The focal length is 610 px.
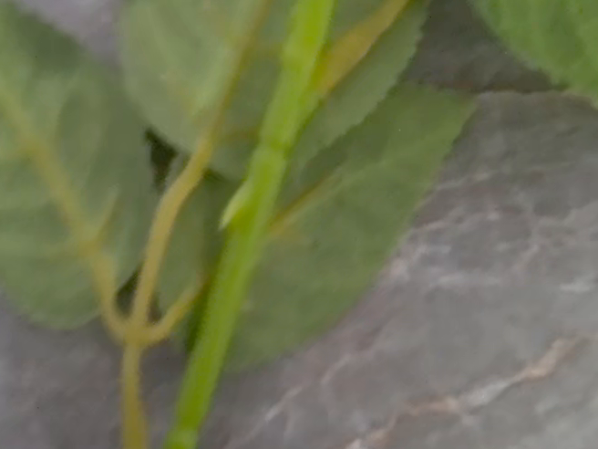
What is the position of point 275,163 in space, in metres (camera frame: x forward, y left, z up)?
(0.087, 0.004, 0.007)

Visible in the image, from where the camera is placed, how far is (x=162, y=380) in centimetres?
8.9

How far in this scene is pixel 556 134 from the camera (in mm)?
104

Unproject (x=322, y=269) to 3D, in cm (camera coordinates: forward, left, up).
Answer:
(9.4, -0.3, -0.7)

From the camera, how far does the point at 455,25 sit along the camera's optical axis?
0.336 ft

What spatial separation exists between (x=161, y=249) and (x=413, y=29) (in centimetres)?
4.4

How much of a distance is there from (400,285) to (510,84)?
31mm

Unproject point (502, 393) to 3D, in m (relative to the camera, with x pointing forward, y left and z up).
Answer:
(0.099, -0.030, -0.025)

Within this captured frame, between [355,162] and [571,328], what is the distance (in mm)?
40

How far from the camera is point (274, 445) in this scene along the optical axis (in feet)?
0.301

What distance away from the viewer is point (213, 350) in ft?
0.279

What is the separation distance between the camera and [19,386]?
85 mm

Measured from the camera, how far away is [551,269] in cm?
10.2

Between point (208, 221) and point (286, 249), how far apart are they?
1.2 centimetres

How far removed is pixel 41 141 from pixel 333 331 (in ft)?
0.167

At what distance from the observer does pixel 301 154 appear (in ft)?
0.297

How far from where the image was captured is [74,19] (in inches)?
3.62
